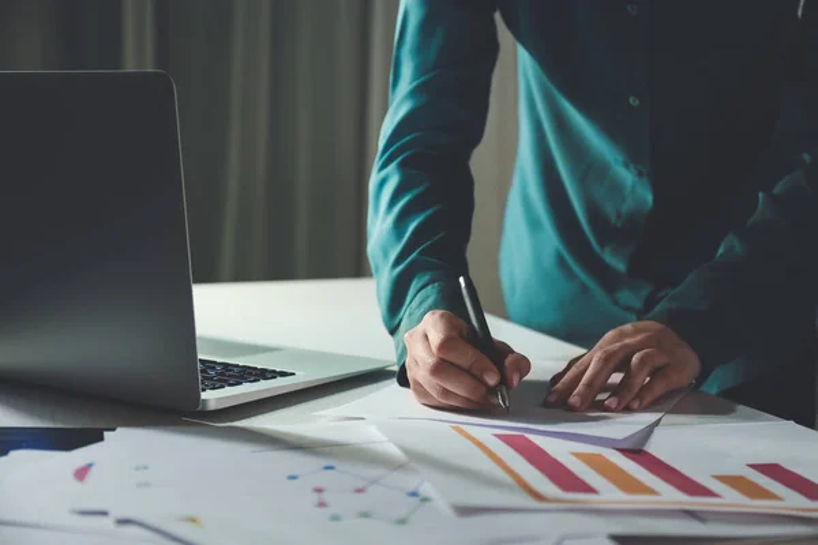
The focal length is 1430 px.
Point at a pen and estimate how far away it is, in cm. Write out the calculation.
Position in the image: (484, 335)
Endpoints: (464, 275), (509, 409)
Size in the image = sqrt((509 - 464)^2 + (409 - 275)^2) = 141 px
Physical size ≈ 12.7 cm
Depth = focal length * physical size / size in the image = 1430 * 12.7 / 141 = 128.8 cm
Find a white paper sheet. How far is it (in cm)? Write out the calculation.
Position in the image: (518, 414)
Endpoints: (319, 412), (660, 417)
Size in the image = sqrt((660 - 319)^2 + (417 - 412)^2) = 341 px
Physical size ≈ 29.3 cm
Depth = focal length * physical size / size in the image = 1430 * 29.3 / 341 = 122.9 cm
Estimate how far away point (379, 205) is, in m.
1.529
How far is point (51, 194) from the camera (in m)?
1.161
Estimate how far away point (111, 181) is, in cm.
114.3
